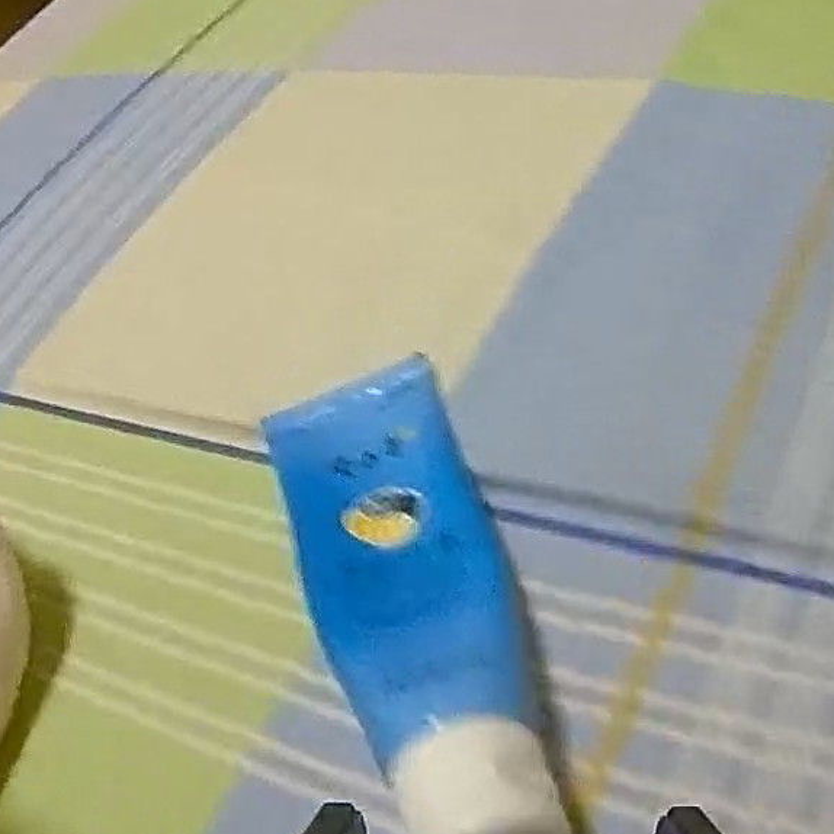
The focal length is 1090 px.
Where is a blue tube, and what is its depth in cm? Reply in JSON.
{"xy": [407, 579], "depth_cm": 22.4}
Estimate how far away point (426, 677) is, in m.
0.198
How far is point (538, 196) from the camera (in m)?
0.305
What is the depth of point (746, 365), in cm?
25.4
